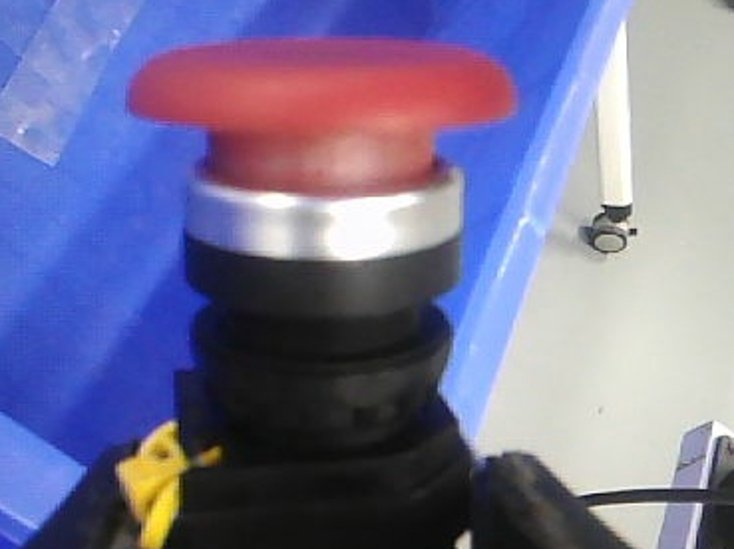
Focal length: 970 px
| measured depth of the point at (675,158) | 1904 millimeters. |
| depth to the point at (522,134) | 311 millimeters. |
| the point at (434,341) camera distance | 112 millimeters. |
| estimated 3D distance, the point at (183,361) to the point at (434,341) | 282 millimeters. |
